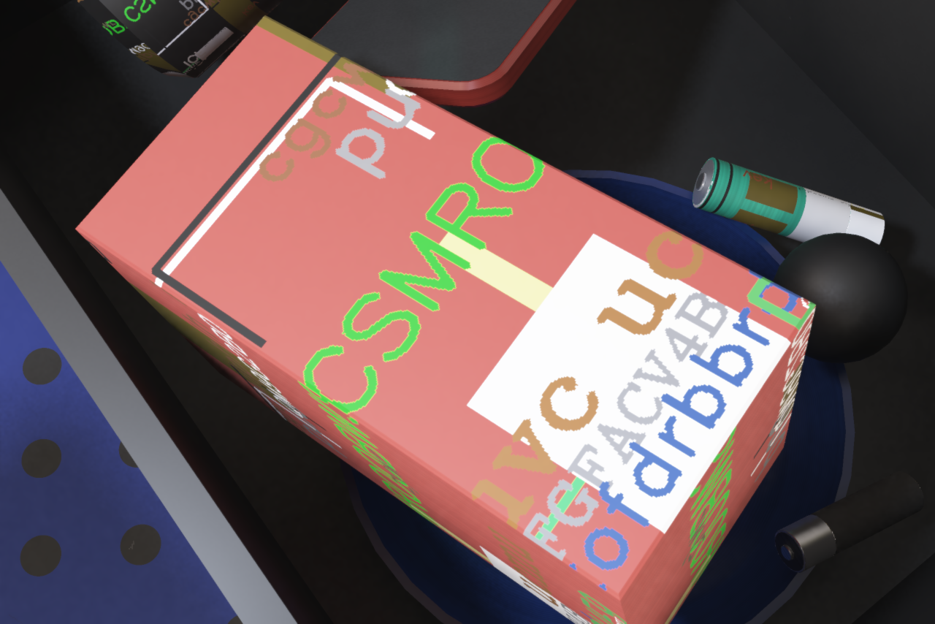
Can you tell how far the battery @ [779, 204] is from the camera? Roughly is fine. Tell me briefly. Looks like 393 mm.
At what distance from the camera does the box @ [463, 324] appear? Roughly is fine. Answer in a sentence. Its depth is about 230 mm.
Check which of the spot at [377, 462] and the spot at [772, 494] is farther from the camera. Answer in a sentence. That would be the spot at [772, 494].
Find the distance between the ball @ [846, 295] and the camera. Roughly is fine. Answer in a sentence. It's about 354 mm away.
